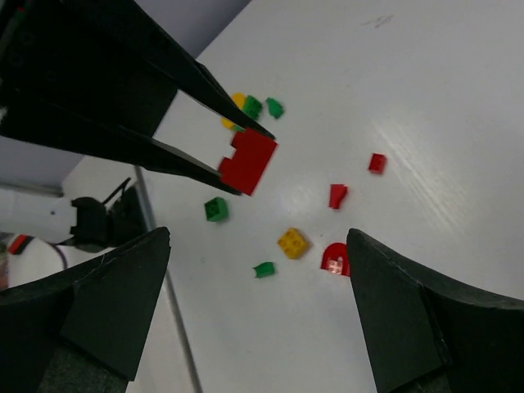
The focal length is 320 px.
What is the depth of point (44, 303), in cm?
6.9
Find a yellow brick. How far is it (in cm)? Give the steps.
Location: (293, 243)
Edges: (284, 235), (303, 254)
Apparent size = sqrt((303 - 284)^2 + (254 - 235)^2) = 27 px
Real size: about 3.7 cm
Depth = focal length * real size / apparent size = 320 * 3.7 / 27 = 43.9 cm
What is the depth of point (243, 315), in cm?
48.3
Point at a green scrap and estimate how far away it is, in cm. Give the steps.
Location: (275, 106)
Edges: (266, 99), (281, 114)
Apparent size = sqrt((281 - 266)^2 + (114 - 99)^2) = 21 px
Real size: about 3.6 cm
Depth = focal length * real size / apparent size = 320 * 3.6 / 21 = 54.9 cm
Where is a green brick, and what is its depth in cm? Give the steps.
Location: (217, 212)
Edges: (214, 198), (218, 221)
Apparent size = sqrt((218 - 214)^2 + (221 - 198)^2) = 23 px
Real size: about 3.8 cm
Depth = focal length * real size / apparent size = 320 * 3.8 / 23 = 52.9 cm
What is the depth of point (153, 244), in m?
0.13
